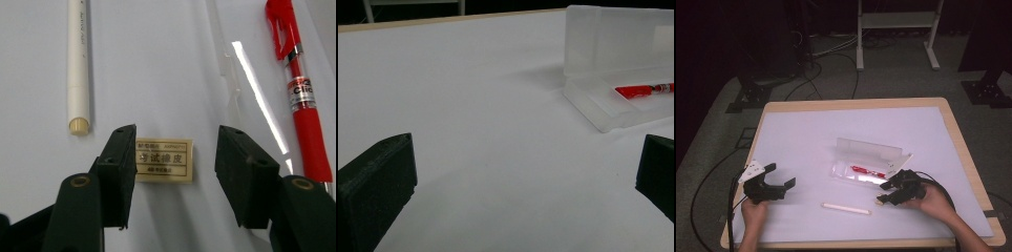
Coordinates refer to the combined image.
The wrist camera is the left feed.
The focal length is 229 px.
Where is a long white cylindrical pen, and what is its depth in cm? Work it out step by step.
Pixel: (79, 65)
Edges: (67, 68), (87, 68)
Size in pixels = 87 − 67 = 20 px
Physical size ≈ 1.2 cm
Depth = focal length × physical size ÷ size in pixels = 229 × 1.2 ÷ 20 = 13.7 cm
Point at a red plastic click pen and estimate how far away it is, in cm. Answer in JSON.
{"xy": [301, 91], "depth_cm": 12.6}
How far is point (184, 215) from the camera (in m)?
0.12
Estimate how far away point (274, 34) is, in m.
0.15
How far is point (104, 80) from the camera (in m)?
0.15
